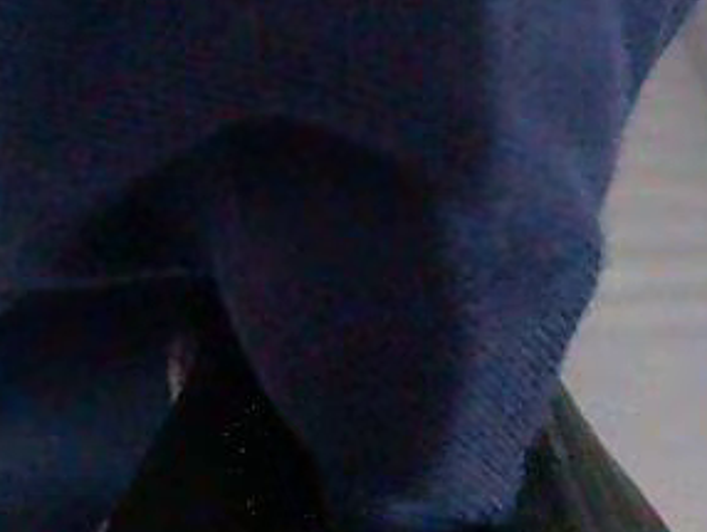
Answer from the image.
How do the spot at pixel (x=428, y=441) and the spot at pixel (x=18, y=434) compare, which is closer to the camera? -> spot at pixel (x=428, y=441)
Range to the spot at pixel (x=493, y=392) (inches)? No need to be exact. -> 2
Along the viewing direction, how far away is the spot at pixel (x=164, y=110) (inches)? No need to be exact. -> 2
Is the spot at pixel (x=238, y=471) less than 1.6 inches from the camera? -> no
